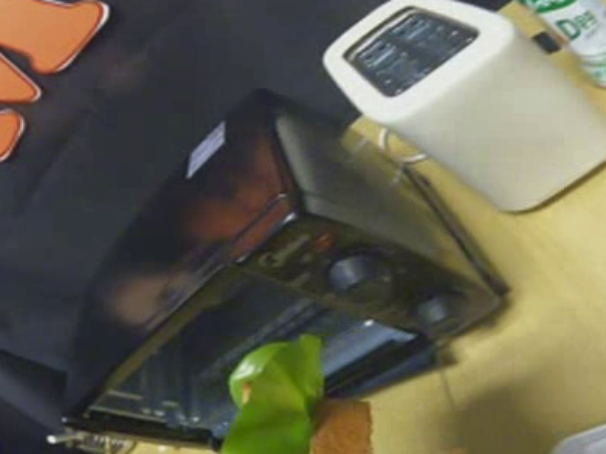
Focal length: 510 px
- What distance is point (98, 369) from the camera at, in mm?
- about 394 millimetres
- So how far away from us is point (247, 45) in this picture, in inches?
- about 27.0 inches
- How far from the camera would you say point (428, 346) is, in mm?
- about 341 millimetres
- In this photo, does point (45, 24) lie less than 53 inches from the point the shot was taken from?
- yep
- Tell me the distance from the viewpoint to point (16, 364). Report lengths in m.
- about 1.188 metres
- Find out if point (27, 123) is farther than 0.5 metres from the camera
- yep
